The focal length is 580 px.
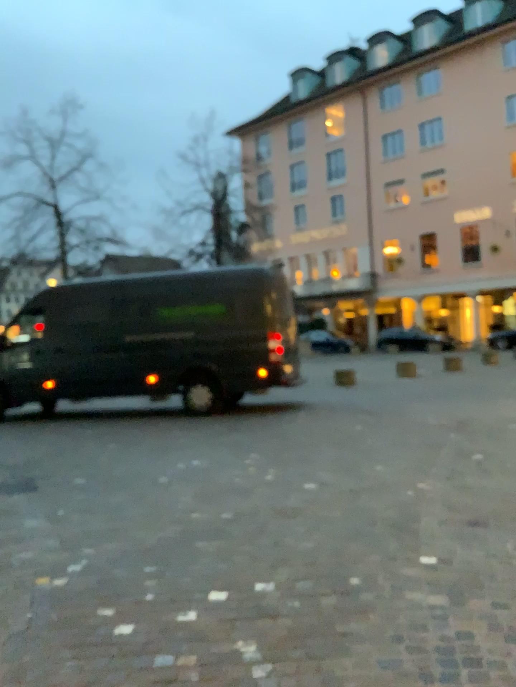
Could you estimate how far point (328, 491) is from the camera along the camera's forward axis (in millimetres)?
4938

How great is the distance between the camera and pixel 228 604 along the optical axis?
3.00 metres

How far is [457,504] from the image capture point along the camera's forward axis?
14.3 feet

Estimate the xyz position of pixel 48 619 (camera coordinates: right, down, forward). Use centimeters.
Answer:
(-106, 145, 295)

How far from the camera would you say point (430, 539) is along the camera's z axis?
370cm

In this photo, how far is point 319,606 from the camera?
2.89 meters

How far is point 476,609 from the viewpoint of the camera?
277cm

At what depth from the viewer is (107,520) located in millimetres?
4566

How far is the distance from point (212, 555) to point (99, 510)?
1559mm

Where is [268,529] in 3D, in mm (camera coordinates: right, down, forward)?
(85, 1370, 4121)

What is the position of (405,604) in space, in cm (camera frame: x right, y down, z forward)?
(73, 132, 286)

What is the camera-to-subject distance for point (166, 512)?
4.66 meters

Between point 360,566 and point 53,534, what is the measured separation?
235 centimetres

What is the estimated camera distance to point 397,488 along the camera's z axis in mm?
4879
